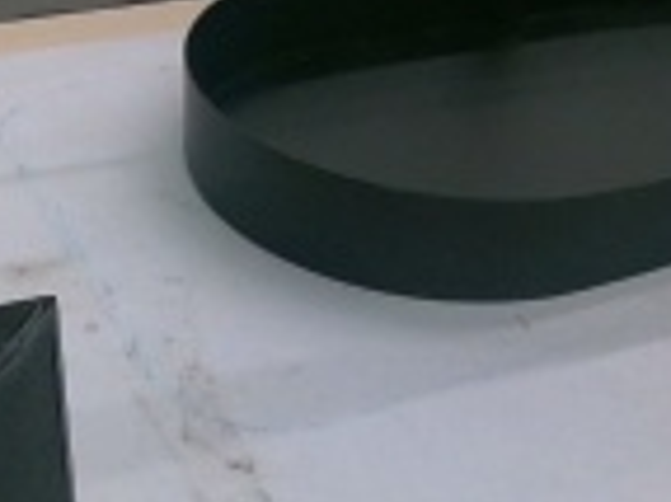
Prompt: Work out how far pixel column 138, row 358 is from the camera's viewpoint. [cm] Use a full sentence.
Response: Relative to the camera, pixel column 138, row 358 sits at a depth of 23.5 cm.

Prompt: I need to know which is nearer the camera, pixel column 551, row 293 or pixel column 532, row 72. Use a full sentence.
Response: Between pixel column 551, row 293 and pixel column 532, row 72, the lens is nearest to pixel column 551, row 293.

Prompt: Need depth of pixel column 321, row 2 from the camera. [cm] Use a full sentence.
Response: Along the camera's viewing axis, pixel column 321, row 2 is 35.8 cm out.

Prompt: distance from camera to pixel column 260, row 161 (cm)? Use a full sentence.
Response: The distance from the camera to pixel column 260, row 161 is 26.4 cm.

Prompt: Checking: how far is pixel column 551, row 293 from pixel column 330, row 208 (cm)? Use a full sentence.
Response: Taking depth into account, pixel column 551, row 293 and pixel column 330, row 208 are 6.3 cm apart.

Prompt: Can you tell how far pixel column 330, row 208 is from the camera (cm)? Use a full sentence.
Response: Pixel column 330, row 208 appears at a camera distance of 25.5 cm.

Prompt: What's the camera's distance to pixel column 476, row 105 (cm)? Use a full sentence.
Response: Pixel column 476, row 105 has a depth from the camera of 35.3 cm.

Prompt: What's the distance between pixel column 138, row 358 and pixel column 476, row 105 (cm)? Use a full sentence.
Response: The distance from pixel column 138, row 358 to pixel column 476, row 105 is 16.8 cm.

